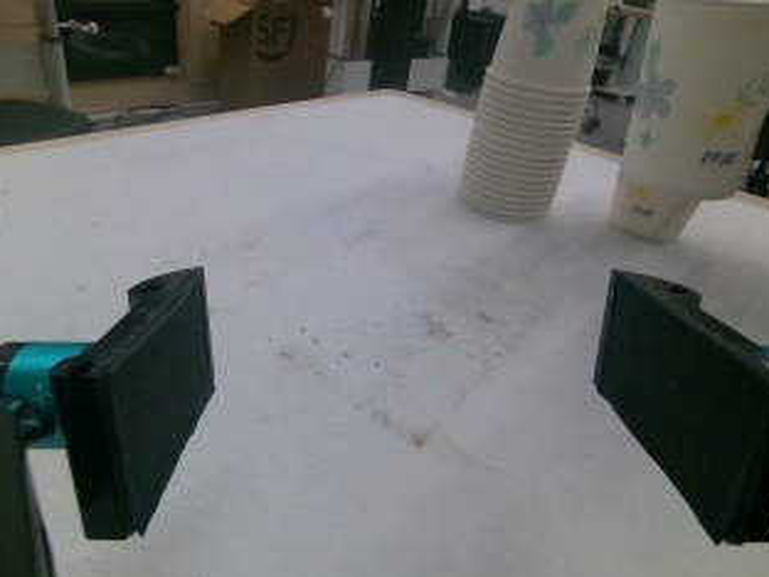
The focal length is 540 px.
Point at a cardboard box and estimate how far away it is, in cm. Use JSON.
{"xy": [272, 30], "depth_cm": 244.4}
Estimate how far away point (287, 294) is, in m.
0.275
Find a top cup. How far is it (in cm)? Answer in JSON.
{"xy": [548, 45], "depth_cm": 33.2}
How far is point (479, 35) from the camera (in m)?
3.175
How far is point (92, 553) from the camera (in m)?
0.151
